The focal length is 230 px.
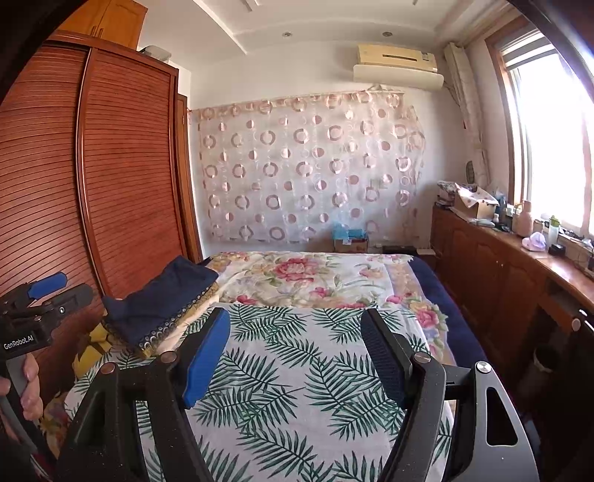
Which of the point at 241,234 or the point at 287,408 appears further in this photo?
the point at 241,234

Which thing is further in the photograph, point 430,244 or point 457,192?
point 430,244

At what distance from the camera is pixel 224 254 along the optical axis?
1.572 m

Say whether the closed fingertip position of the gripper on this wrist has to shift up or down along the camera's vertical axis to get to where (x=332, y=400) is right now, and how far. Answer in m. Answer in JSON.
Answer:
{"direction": "down", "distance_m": 0.179}

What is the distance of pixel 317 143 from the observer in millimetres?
1835

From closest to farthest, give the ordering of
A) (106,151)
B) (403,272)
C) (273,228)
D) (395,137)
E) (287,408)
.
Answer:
(287,408) → (106,151) → (403,272) → (395,137) → (273,228)

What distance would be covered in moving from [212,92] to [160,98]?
1.149 meters

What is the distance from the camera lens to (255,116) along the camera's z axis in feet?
6.001

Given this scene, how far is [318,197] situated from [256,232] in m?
0.685

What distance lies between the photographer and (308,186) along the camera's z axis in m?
1.991

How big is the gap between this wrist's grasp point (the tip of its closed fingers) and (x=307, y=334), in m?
0.351

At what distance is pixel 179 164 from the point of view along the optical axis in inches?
49.02

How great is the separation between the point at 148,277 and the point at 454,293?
6.601 ft

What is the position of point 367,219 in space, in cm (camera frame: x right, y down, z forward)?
(66.1, -34.8, 198.2)

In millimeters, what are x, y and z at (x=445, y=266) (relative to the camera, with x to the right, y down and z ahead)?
(1247, 59, 1625)

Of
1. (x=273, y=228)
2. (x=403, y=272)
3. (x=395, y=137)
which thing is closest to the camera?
(x=403, y=272)

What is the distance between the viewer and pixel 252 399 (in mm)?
320

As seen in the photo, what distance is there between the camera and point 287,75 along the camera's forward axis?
1656 millimetres

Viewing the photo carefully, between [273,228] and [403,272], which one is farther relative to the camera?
[273,228]

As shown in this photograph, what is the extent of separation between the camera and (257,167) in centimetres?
200.6

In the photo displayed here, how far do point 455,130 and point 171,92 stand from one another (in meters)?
2.261

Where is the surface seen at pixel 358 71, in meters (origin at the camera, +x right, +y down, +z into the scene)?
(0.540, -1.538, 1.408)

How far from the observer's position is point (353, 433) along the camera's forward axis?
9.80 inches

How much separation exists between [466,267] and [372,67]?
1.691 meters

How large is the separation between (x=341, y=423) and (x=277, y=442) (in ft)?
0.308

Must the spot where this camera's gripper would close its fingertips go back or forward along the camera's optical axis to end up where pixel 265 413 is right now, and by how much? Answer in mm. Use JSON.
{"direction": "forward", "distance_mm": 164}

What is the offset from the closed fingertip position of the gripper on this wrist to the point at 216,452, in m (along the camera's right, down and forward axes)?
(-0.105, 0.228, 0.097)
